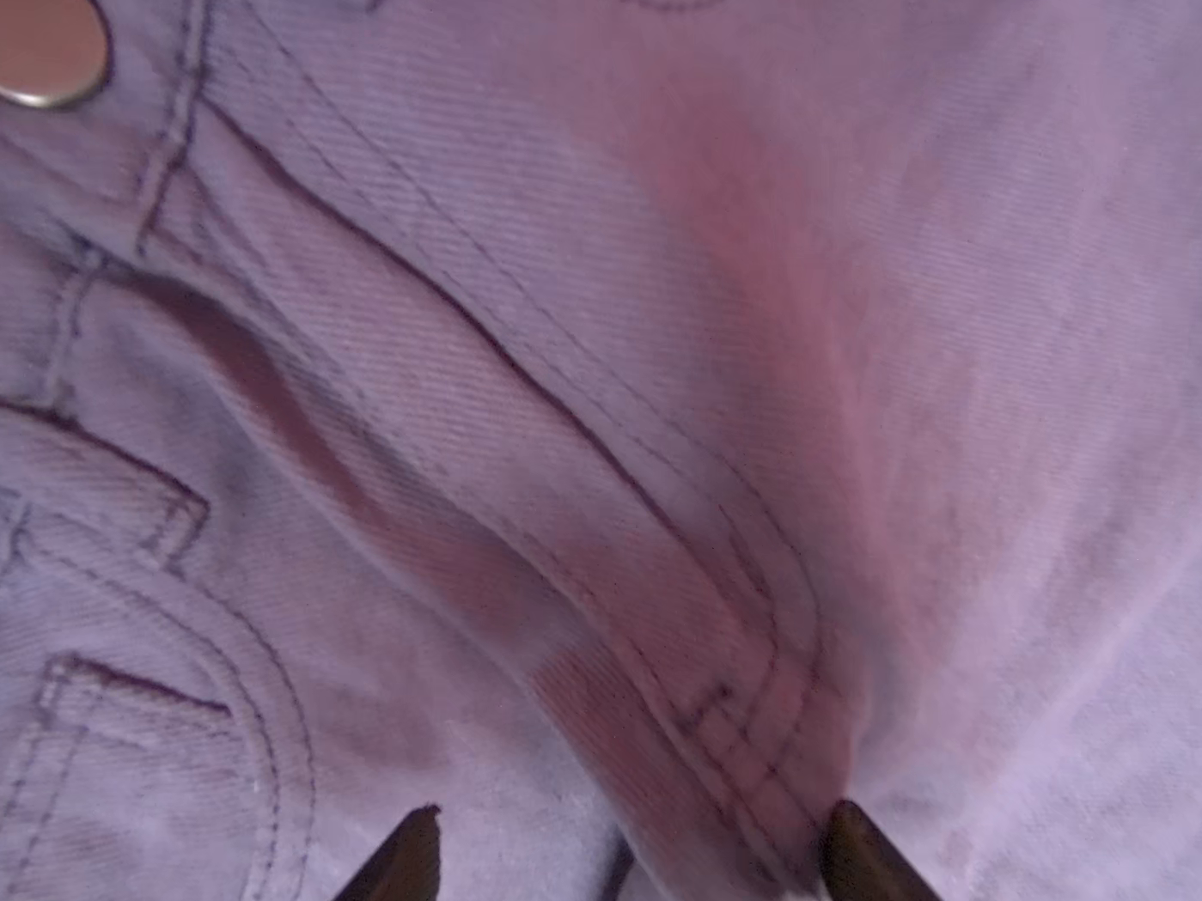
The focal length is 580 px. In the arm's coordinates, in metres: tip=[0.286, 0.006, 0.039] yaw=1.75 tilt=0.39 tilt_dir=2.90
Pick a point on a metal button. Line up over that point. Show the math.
Metal button: pixel (25, 50)
Where the gripper would land: (626, 831)
Offset right in the image ≈ -0.080 m
Offset up in the image ≈ 0.109 m
Image right, in the arm's axes = (cos(yaw), sin(yaw)) = (cos(1.75), sin(1.75)) = (-0.178, 0.984)
Image up, in the arm's axes = (-sin(yaw), cos(yaw)) = (-0.984, -0.178)
Move = offset right × image right + offset up × image up = -0.080 × (-0.178, 0.984) + 0.109 × (-0.984, -0.178) = (-0.093, -0.098) m
Target = tip + move = (0.286, 0.006) + (-0.093, -0.098) = (0.193, -0.092) m
Length of the move = √((-0.093)² + (-0.098)²) = 0.135 m
Lined up before moving (within 0.02 m)? 0.135 ≥ 0.02, so no
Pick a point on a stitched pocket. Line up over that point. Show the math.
Stitched pocket: pixel (109, 798)
Where the gripper would land: (626, 831)
Offset right in the image ≈ -0.089 m
Offset up in the image ≈ 0.001 m
Image right, in the arm's axes = (cos(yaw), sin(yaw)) = (cos(1.75), sin(1.75)) = (-0.178, 0.984)
Image up, in the arm's axes = (-sin(yaw), cos(yaw)) = (-0.984, -0.178)
Move = offset right × image right + offset up × image up = -0.089 × (-0.178, 0.984) + 0.001 × (-0.984, -0.178) = (0.015, -0.088) m
Target = tip + move = (0.286, 0.006) + (0.015, -0.088) = (0.301, -0.082) m
Length of the move = √(0.015² + (-0.088)²) = 0.089 m
Lined up before moving (within 0.02 m)? 0.089 ≥ 0.02, so no
